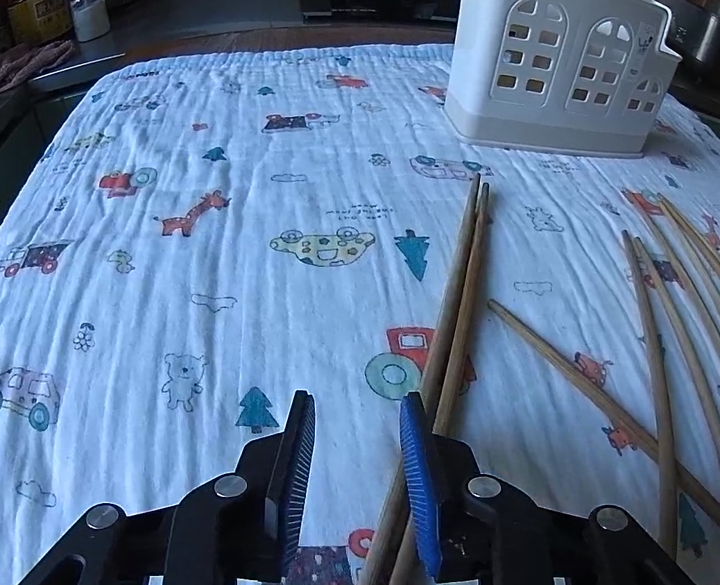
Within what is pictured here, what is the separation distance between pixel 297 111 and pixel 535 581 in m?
0.328

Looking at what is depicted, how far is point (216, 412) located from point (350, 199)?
0.464 feet

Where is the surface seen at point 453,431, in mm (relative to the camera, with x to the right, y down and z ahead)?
(36, 54, 156)

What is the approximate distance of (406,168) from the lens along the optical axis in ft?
0.873

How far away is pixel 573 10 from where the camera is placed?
0.208 m

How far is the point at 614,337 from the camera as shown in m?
0.188

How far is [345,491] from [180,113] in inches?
12.27

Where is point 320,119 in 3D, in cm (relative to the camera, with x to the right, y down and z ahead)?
(-2.9, -13.1, 30.4)

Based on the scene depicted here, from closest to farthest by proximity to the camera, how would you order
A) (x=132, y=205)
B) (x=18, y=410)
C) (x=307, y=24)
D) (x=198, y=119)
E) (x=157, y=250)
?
(x=18, y=410), (x=157, y=250), (x=132, y=205), (x=198, y=119), (x=307, y=24)

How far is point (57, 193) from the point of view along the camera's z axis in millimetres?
241

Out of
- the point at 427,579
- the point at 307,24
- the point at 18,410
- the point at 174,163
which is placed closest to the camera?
the point at 427,579

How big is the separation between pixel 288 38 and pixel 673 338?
483 millimetres

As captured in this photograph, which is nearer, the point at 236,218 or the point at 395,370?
the point at 395,370

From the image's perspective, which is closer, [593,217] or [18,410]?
[18,410]

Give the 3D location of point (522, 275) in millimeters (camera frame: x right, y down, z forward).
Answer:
(84, -9, 210)

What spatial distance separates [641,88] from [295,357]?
1.072 ft

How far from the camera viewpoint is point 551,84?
10.05 inches

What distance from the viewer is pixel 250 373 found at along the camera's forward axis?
16.7 cm

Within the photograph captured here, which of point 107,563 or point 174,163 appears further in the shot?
point 174,163

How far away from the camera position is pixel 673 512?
125 millimetres

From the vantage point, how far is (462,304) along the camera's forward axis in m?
0.189

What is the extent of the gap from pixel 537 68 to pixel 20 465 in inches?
14.50

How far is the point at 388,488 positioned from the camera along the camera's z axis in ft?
0.466
